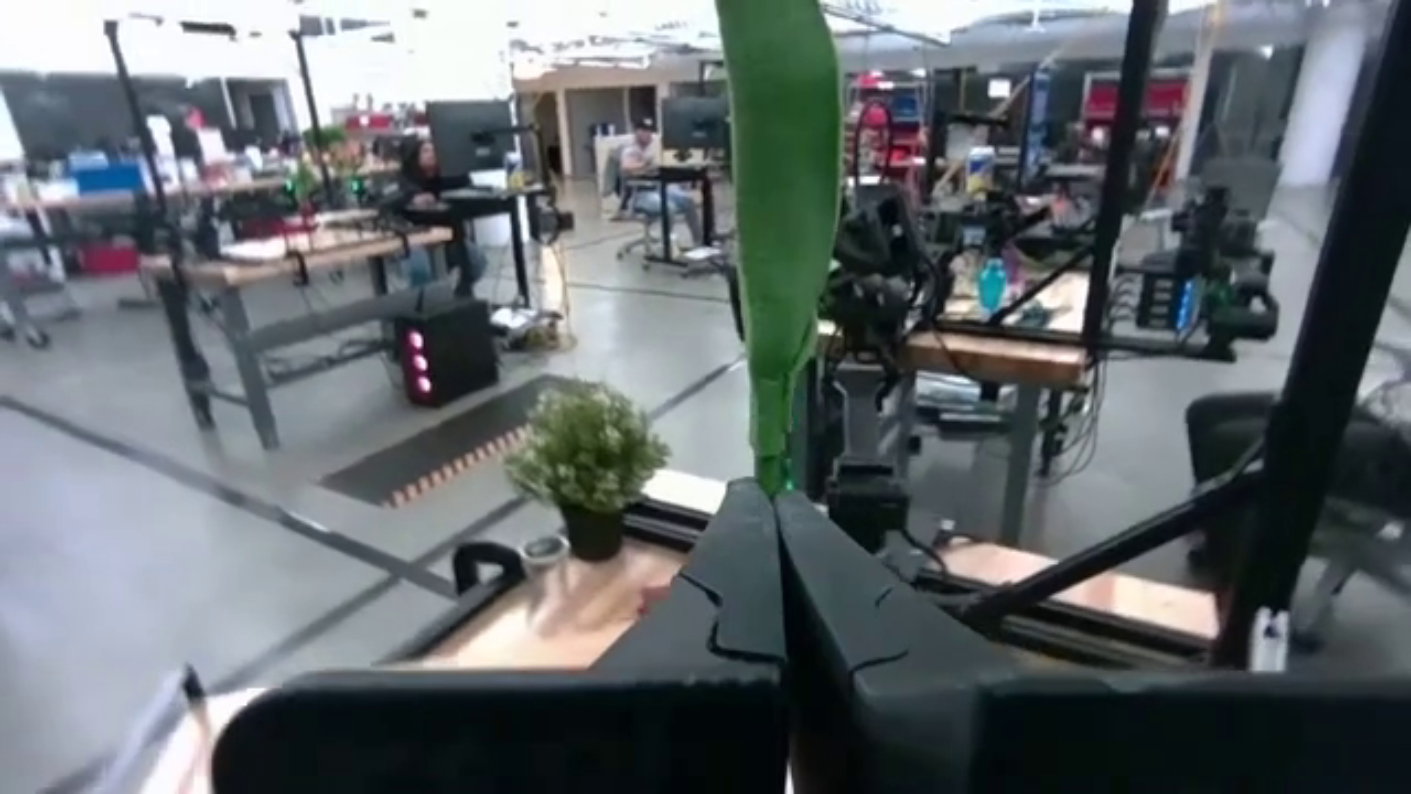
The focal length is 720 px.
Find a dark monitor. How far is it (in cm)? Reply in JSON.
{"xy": [472, 124], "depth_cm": 432.3}
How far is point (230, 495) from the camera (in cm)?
292.0
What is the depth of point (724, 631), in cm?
6.4
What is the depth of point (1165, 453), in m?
2.901
